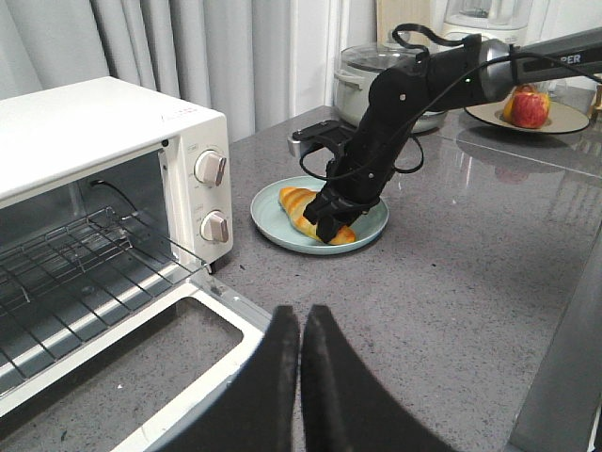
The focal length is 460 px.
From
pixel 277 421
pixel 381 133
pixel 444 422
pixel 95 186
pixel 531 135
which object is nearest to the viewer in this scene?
pixel 277 421

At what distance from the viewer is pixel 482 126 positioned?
3.318ft

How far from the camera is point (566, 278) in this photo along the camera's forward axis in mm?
583

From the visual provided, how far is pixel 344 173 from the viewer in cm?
55.2

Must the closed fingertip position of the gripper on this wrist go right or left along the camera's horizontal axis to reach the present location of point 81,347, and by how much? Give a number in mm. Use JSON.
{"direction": "left", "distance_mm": 196}

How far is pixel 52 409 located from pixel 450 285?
43.6 cm

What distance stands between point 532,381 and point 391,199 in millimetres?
350

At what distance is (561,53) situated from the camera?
1.269ft

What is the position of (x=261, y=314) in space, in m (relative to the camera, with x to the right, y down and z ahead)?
(-0.040, 0.108, 0.470)

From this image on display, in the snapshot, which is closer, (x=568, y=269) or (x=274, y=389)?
(x=274, y=389)

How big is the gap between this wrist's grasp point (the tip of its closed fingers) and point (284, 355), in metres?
0.030

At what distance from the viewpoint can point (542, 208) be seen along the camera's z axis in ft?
2.370

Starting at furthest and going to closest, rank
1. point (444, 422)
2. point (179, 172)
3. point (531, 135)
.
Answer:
point (531, 135) > point (179, 172) > point (444, 422)

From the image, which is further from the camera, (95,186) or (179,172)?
(95,186)

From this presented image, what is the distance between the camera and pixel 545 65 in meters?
0.399

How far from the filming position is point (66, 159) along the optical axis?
36.9 cm

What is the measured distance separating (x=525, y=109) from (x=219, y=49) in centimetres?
60.2

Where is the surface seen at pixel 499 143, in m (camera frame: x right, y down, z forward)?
(0.397, -0.127, 0.934)

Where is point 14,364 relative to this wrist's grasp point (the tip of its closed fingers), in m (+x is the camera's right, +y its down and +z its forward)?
(-0.235, 0.096, 0.267)

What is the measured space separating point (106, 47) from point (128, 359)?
45.4 cm

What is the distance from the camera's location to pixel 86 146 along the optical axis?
1.282ft

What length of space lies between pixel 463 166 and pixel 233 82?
0.452 m

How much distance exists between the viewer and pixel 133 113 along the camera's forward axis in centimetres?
46.1

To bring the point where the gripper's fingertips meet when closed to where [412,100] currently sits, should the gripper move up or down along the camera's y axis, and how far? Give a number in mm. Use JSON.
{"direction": "up", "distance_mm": 140}

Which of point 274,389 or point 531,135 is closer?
point 274,389

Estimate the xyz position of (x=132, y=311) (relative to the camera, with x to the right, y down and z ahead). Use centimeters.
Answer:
(-16.6, 10.2, 45.8)

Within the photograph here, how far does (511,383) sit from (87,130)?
46.0 centimetres
